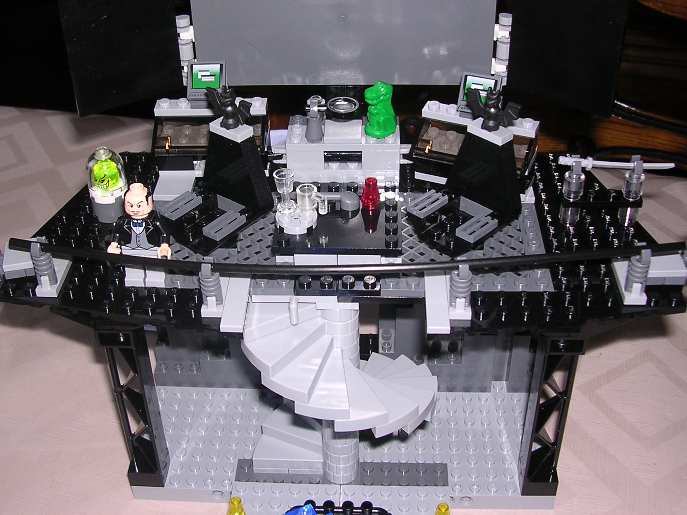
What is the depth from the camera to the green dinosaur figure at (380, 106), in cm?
38.9
